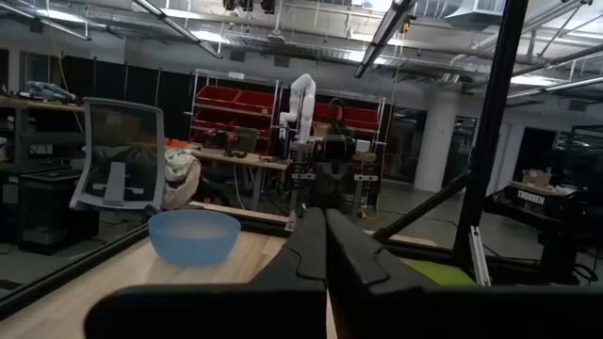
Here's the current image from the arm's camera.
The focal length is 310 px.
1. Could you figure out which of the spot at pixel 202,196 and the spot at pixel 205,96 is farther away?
spot at pixel 205,96
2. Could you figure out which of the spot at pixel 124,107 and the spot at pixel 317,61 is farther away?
spot at pixel 317,61
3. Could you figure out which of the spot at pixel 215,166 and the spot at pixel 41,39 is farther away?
spot at pixel 41,39
